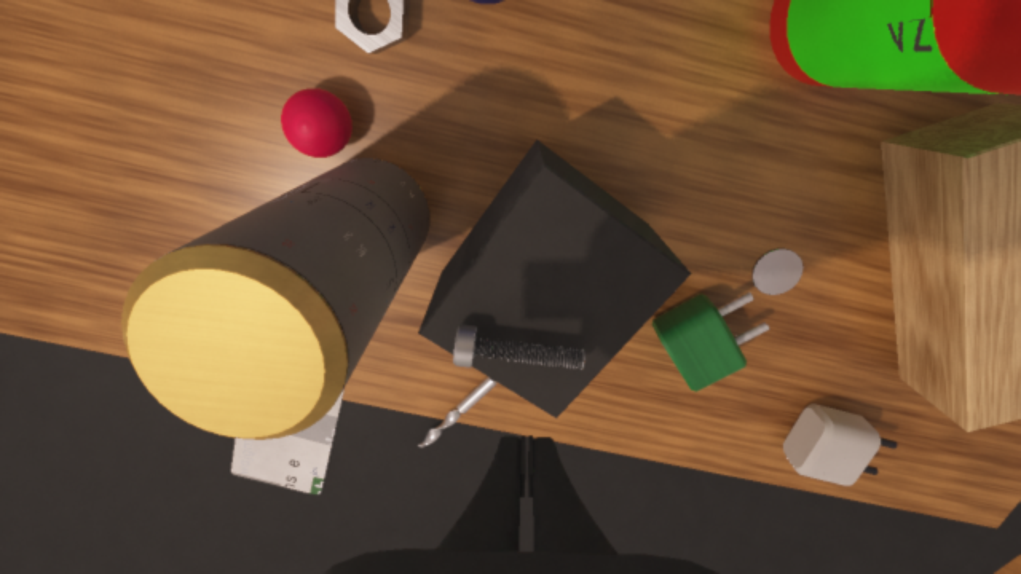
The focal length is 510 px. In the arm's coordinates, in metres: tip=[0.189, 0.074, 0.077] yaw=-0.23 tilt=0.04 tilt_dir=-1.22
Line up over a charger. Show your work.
Charger: at (704, 340)
Spot straight below the gripper: (524, 353)
Error right in the image ≈ 0.085 m
Error up in the image ≈ -0.017 m, ignoring height (the point only appears above the landing spot because of the viewpoint)
Image right, in the arm's axes = (cos(yaw), sin(yaw)) = (cos(-0.23), sin(-0.23)) = (0.974, -0.228)
Image up, in the arm's axes = (-sin(yaw), cos(yaw)) = (0.228, 0.974)
Move = error right × image right + error up × image up = 0.085 × (0.974, -0.228) + (-0.017) × (0.228, 0.974) = (0.079, -0.036) m
Goal = tip + move = (0.189, 0.074) + (0.079, -0.036) = (0.268, 0.038) m
Length of the move = √(0.079² + (-0.036)²) = 0.087 m
Lined up already (within 0.02 m)? 0.087 ≥ 0.02, so no
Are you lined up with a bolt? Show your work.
Bolt: at (517, 351)
Spot straight below the gripper: (524, 353)
Error right in the image ≈ -0.003 m
Error up in the image ≈ 0.007 m
Image right, in the arm's axes = (cos(yaw), sin(yaw)) = (cos(-0.23), sin(-0.23)) = (0.974, -0.228)
Image up, in the arm's axes = (-sin(yaw), cos(yaw)) = (0.228, 0.974)
Move = error right × image right + error up × image up = -0.003 × (0.974, -0.228) + 0.007 × (0.228, 0.974) = (-0.001, 0.008) m
Goal = tip + move = (0.189, 0.074) + (-0.001, 0.008) = (0.188, 0.082) m
Length of the move = √((-0.001)² + 0.008²) = 0.008 m
Lined up (within 0.02 m)? 0.008 < 0.02, so yes
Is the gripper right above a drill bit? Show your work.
Drill bit: at (460, 410)
Spot straight below the gripper: (524, 353)
Error right in the image ≈ -0.034 m
Error up in the image ≈ -0.071 m
Image right, in the arm's axes = (cos(yaw), sin(yaw)) = (cos(-0.23), sin(-0.23)) = (0.974, -0.228)
Image up, in the arm's axes = (-sin(yaw), cos(yaw)) = (0.228, 0.974)
Move = error right × image right + error up × image up = -0.034 × (0.974, -0.228) + (-0.071) × (0.228, 0.974) = (-0.049, -0.061) m
Goal = tip + move = (0.189, 0.074) + (-0.049, -0.061) = (0.140, 0.013) m
Length of the move = √((-0.049)² + (-0.061)²) = 0.078 m
Lined up (within 0.02 m)? 0.078 ≥ 0.02, so no
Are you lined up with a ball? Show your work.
Ball: at (316, 123)
Spot straight below the gripper: (524, 353)
Error right in the image ≈ -0.082 m
Error up in the image ≈ 0.082 m
Image right, in the arm's axes = (cos(yaw), sin(yaw)) = (cos(-0.23), sin(-0.23)) = (0.974, -0.228)
Image up, in the arm's axes = (-sin(yaw), cos(yaw)) = (0.228, 0.974)
Move = error right × image right + error up × image up = -0.082 × (0.974, -0.228) + 0.082 × (0.228, 0.974) = (-0.061, 0.099) m
Goal = tip + move = (0.189, 0.074) + (-0.061, 0.099) = (0.128, 0.173) m
Length of the move = √((-0.061)² + 0.099²) = 0.116 m
Lined up (within 0.02 m)? 0.116 ≥ 0.02, so no
